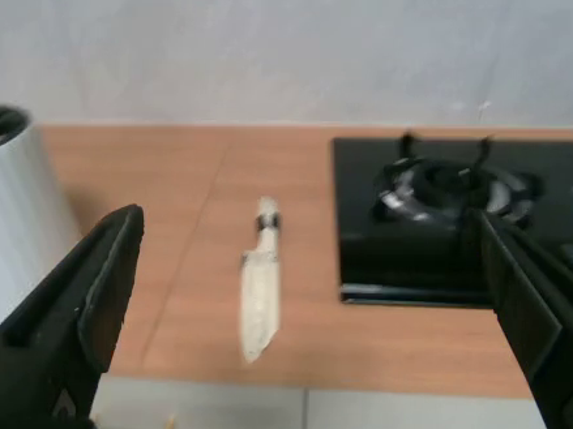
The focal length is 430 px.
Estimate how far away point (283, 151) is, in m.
0.725
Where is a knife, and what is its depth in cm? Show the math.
Position in the image: (261, 267)
Edge pixels: (242, 279), (279, 279)
Size in pixels = 279 - 242 = 37 px
True size ≈ 4.1 cm
Distance from the camera = focal length · true size / size in pixels = 430 · 4.1 / 37 = 47.6 cm
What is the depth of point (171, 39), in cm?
79.4
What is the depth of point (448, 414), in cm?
39.7
